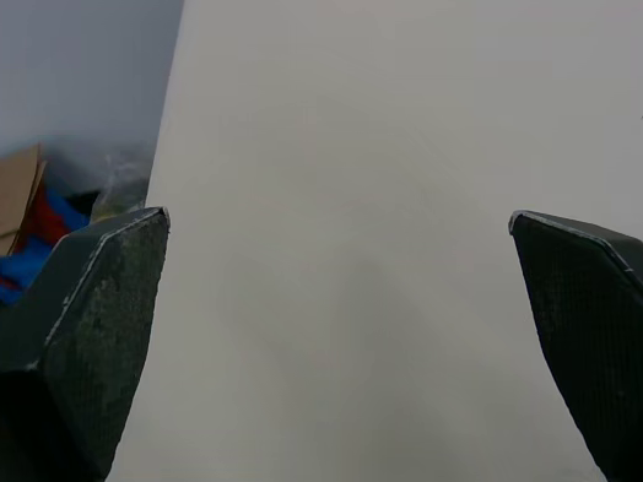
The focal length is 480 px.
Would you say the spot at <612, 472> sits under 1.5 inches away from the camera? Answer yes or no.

no

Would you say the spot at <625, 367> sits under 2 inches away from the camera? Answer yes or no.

no

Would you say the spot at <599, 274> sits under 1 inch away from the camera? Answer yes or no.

no

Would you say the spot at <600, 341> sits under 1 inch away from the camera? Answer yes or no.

no

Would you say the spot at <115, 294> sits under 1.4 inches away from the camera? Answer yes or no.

no

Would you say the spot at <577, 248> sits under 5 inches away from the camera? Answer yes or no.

yes

